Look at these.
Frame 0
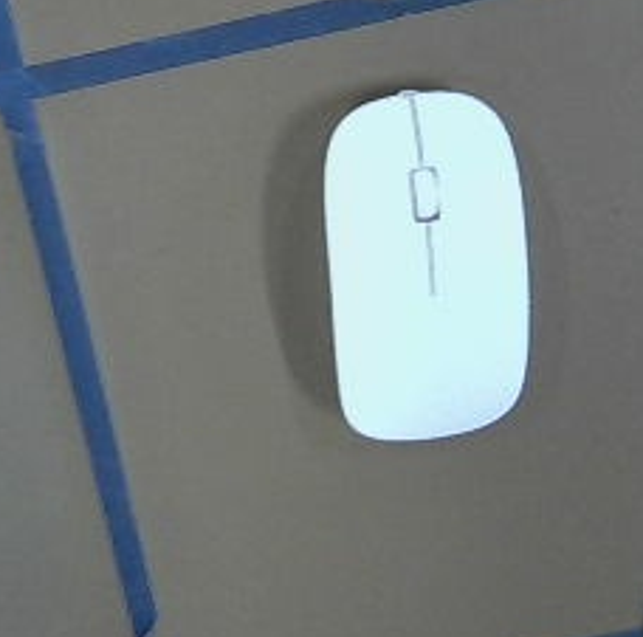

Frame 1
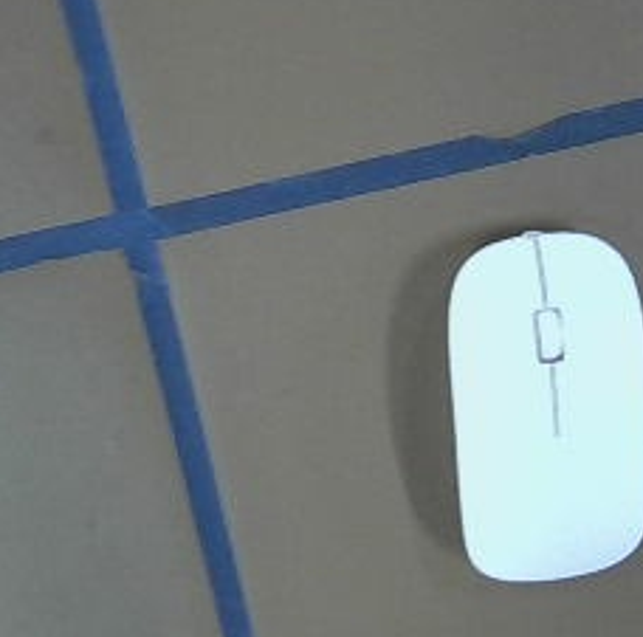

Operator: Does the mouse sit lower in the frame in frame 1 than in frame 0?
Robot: yes
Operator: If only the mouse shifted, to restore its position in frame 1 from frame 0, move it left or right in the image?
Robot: right
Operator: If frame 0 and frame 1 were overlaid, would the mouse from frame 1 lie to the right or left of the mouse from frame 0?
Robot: right
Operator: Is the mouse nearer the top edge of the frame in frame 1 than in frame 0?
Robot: no
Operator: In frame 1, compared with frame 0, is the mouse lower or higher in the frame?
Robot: lower
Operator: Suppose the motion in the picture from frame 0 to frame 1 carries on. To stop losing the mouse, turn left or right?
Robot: right
